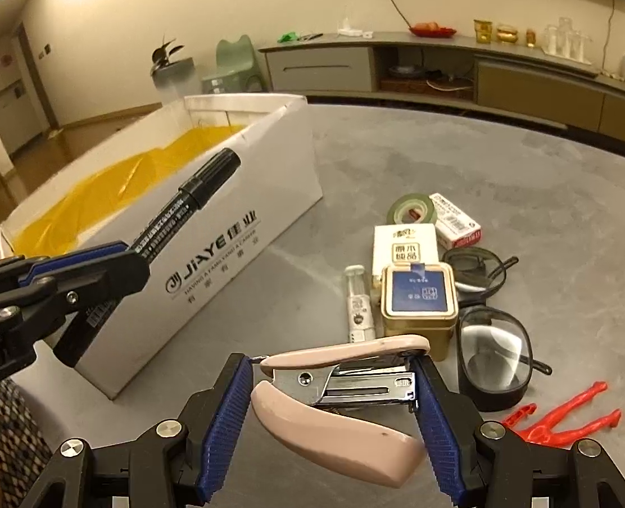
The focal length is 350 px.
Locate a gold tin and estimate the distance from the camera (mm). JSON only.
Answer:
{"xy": [419, 304], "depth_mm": 201}

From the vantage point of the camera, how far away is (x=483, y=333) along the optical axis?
205mm

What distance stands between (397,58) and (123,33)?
2.490 metres

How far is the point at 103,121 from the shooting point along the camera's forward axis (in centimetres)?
332.6

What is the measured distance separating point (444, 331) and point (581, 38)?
166.2 centimetres

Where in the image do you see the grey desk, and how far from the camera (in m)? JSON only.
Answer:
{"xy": [585, 248], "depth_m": 0.268}

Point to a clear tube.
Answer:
(359, 304)

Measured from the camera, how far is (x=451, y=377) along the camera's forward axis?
211mm

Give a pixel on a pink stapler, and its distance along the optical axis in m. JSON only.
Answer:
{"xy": [349, 434], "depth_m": 0.092}

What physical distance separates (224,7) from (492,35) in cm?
166.6

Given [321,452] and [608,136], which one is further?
[608,136]

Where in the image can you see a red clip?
[544, 436]

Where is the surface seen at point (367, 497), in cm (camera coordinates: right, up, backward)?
(3.1, -14.0, -16.3)

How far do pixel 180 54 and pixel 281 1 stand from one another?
1.035m

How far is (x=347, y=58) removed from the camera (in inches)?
58.35

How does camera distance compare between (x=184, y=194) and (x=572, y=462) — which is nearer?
(x=572, y=462)

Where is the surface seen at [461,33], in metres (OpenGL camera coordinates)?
(0.734, 1.127, -1.379)

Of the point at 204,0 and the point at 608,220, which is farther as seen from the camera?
the point at 204,0

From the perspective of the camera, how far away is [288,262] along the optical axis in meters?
0.325

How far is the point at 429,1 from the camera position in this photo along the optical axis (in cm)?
133.4

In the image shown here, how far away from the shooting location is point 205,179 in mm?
163

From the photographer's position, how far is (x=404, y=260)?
0.263m

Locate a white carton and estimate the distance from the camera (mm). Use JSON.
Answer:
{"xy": [405, 248], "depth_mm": 272}
